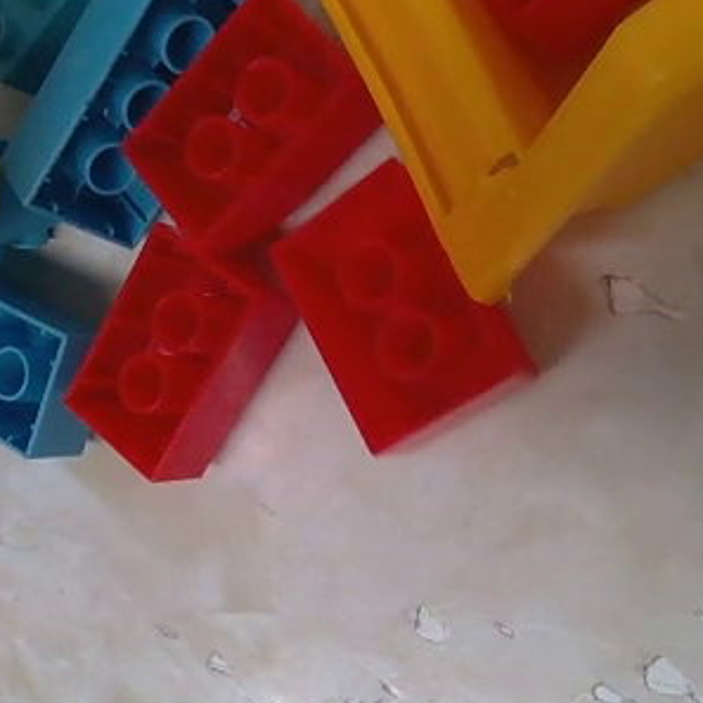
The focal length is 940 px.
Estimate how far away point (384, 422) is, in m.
0.176
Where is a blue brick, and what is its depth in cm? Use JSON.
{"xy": [157, 5], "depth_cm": 19.8}
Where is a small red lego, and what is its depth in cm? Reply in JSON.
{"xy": [273, 110], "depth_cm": 18.9}
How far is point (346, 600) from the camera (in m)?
0.207
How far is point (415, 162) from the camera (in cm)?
16.3
